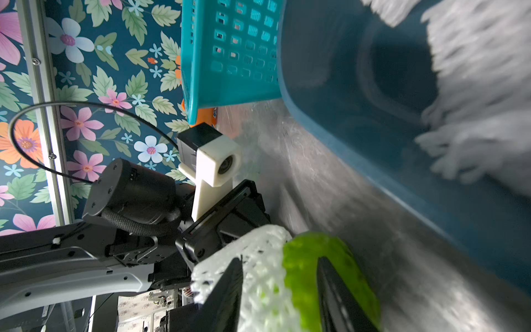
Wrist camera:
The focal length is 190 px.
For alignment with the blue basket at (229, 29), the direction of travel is left.
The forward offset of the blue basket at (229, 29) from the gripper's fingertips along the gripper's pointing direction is 112 millimetres.
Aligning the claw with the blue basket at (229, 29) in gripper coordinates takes 37 millimetres to the left and 110 millimetres up.
